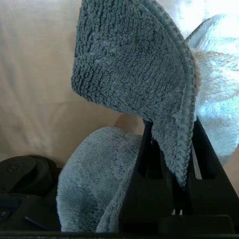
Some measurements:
Of pixel [11, 154] and pixel [40, 25], which has the smaller depth? Tell me briefly.
Answer: The nearer to the camera, of pixel [11, 154] and pixel [40, 25], is pixel [40, 25].
Of pixel [137, 124] and pixel [54, 155], which has the smaller depth? Tell me briefly.
Answer: The nearer to the camera, of pixel [137, 124] and pixel [54, 155], is pixel [137, 124].
Can you tell how far pixel [59, 112] is from the camera? Tell me briefly.
Answer: Along the camera's viewing axis, pixel [59, 112] is 534 millimetres out.
quick q: pixel [103, 121] under 300 millimetres from the cam?
Answer: no
Depth to pixel [94, 124], please. Tell me briefly.
Answer: Seen from the camera, pixel [94, 124] lies at a depth of 531 millimetres.
Estimate the true distance between pixel [40, 25] and pixel [94, 124]. Tell me briefly.
Answer: From pixel [40, 25] to pixel [94, 124] it is 237 millimetres.
